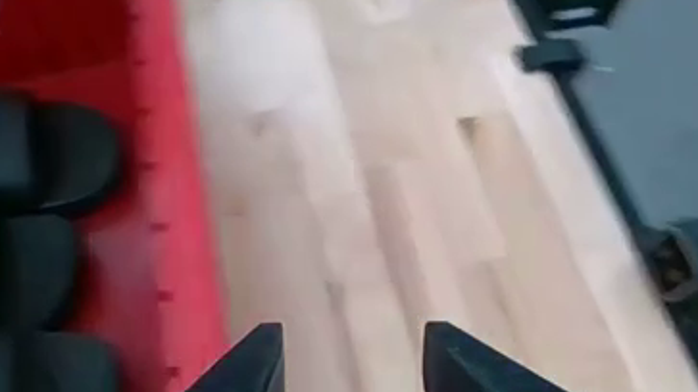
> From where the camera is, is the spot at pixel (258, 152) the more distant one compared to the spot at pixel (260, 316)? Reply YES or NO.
YES
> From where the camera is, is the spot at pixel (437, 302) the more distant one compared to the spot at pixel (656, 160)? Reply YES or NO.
NO
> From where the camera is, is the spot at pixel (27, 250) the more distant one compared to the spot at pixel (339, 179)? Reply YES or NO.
NO
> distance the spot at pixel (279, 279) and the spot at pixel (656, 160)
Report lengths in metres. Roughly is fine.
about 1.34 meters
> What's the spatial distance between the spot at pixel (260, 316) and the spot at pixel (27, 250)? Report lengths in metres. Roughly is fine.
about 0.17 meters
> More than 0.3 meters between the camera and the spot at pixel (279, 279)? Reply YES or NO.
YES
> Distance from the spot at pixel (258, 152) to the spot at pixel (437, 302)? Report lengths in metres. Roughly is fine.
about 0.19 meters
